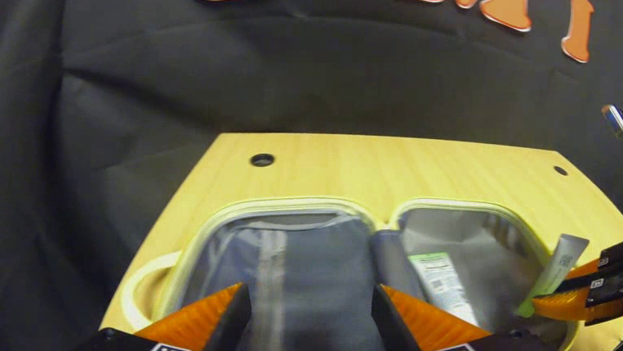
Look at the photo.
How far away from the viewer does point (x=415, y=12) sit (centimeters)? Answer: 39.8 centimetres
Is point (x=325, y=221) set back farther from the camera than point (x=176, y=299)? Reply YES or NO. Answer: YES
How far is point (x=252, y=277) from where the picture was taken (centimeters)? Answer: 27.0 centimetres
